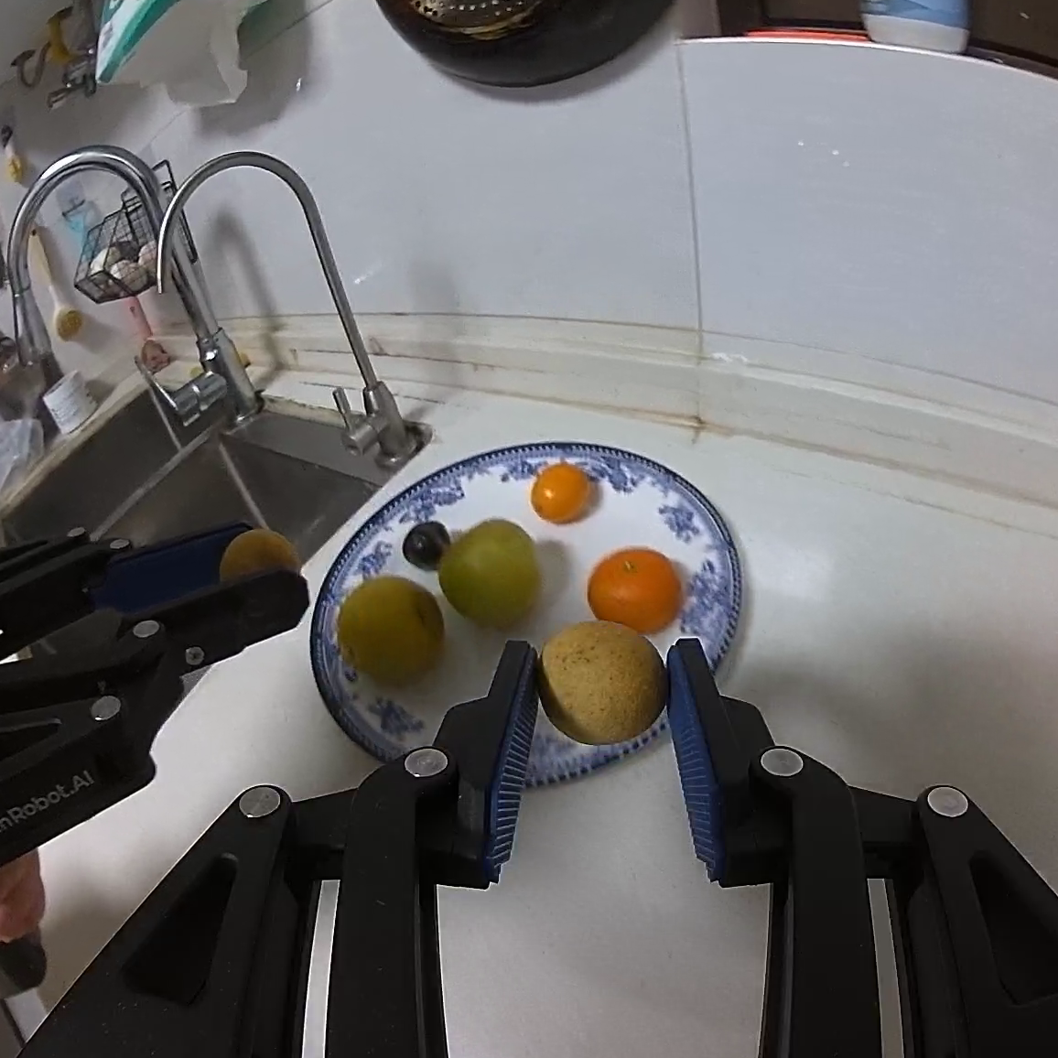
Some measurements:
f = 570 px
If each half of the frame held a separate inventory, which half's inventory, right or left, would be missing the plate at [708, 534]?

Left

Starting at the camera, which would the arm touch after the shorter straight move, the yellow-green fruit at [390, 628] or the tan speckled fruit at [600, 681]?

The tan speckled fruit

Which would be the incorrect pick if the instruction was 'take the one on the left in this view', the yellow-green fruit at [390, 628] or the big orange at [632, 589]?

The big orange

